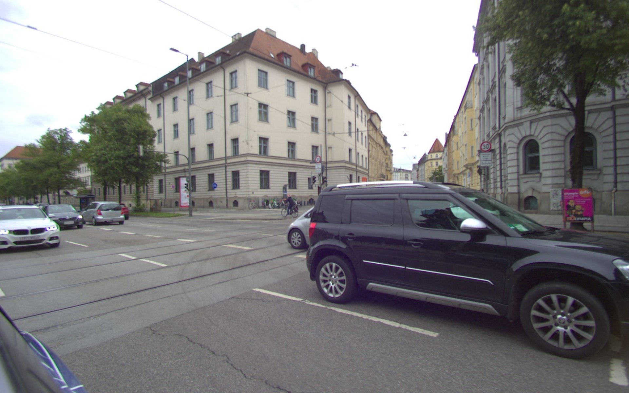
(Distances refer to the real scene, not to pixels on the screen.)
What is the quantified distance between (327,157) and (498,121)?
27385mm

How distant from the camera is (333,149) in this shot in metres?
49.8

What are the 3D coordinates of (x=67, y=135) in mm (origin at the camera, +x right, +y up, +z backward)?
(-47176, 11407, -63725)

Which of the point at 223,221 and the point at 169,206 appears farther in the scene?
the point at 169,206

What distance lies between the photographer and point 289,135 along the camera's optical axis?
4459 centimetres

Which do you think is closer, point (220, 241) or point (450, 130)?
point (220, 241)

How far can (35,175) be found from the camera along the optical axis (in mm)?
59813

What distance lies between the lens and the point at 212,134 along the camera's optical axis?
44123 mm

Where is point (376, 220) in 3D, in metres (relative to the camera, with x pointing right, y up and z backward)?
(1.06, -0.38, -5.19)

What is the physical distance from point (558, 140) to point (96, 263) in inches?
941

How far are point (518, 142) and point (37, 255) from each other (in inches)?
1034

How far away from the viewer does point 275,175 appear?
42.4 m

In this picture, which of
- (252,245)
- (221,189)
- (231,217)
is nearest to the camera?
(252,245)

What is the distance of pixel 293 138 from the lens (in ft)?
148

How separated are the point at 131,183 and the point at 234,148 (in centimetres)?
1267

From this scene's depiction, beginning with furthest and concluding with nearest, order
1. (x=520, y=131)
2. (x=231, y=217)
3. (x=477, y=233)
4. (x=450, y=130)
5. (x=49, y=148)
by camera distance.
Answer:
(x=450, y=130), (x=49, y=148), (x=231, y=217), (x=520, y=131), (x=477, y=233)

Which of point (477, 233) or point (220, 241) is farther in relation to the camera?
point (220, 241)

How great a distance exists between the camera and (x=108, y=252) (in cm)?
1032

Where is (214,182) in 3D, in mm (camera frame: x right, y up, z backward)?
(-12807, 1705, -43743)

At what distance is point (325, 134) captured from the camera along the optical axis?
165 feet

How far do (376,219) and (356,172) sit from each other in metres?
50.5

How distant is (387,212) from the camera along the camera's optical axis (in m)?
5.31

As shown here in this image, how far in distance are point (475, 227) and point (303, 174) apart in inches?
1675
